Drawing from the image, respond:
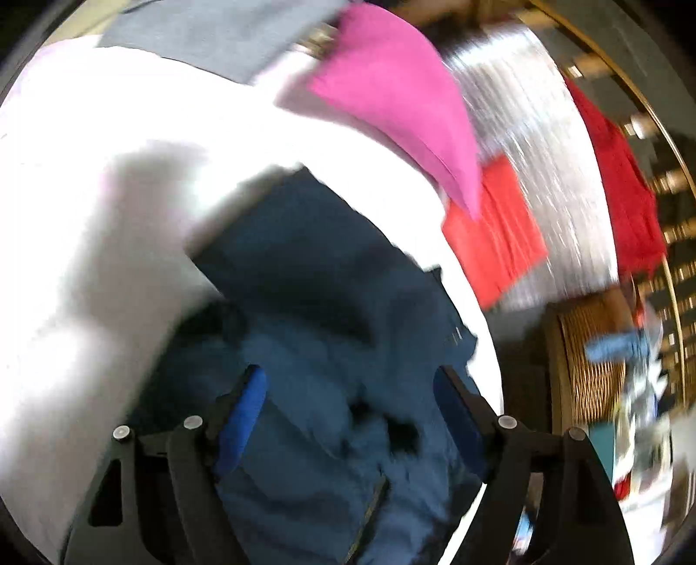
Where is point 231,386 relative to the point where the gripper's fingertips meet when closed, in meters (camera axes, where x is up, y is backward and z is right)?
(-0.023, -0.027, -0.077)

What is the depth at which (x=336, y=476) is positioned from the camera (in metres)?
0.204

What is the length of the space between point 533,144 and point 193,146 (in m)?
0.913

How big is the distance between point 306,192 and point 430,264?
35.6cm

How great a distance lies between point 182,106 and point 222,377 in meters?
0.262

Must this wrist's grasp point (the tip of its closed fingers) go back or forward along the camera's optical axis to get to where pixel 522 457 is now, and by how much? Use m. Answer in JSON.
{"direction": "back", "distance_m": 0.080}

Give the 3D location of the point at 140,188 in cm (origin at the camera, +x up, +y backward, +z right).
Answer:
(8.1, -14.1, -15.3)

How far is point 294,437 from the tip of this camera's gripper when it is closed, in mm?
99

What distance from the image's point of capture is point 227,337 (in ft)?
0.542

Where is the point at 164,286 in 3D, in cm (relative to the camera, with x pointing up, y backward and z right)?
(0.8, -14.9, -12.3)

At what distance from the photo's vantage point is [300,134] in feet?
1.003

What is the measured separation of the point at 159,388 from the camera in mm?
127

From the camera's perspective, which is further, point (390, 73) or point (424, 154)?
point (424, 154)

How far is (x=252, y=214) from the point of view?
0.173 metres

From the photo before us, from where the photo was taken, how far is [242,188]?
21.4cm

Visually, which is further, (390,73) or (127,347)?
(390,73)

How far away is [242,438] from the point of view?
76 mm

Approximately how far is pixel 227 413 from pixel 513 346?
1335 millimetres

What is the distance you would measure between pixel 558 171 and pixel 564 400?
2.429 feet

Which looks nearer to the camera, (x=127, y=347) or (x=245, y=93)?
(x=127, y=347)

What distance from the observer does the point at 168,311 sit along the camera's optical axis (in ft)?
0.486

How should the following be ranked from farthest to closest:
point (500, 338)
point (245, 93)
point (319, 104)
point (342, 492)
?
point (500, 338)
point (319, 104)
point (245, 93)
point (342, 492)

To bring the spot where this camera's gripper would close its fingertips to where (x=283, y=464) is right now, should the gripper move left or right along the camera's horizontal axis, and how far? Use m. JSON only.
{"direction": "left", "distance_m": 0.048}

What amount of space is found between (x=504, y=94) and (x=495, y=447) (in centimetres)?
93.0

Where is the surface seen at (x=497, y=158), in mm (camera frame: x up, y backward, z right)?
(437, -659, 470)

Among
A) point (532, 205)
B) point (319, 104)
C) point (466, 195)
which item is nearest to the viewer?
point (319, 104)

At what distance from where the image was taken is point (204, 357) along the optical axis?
151mm
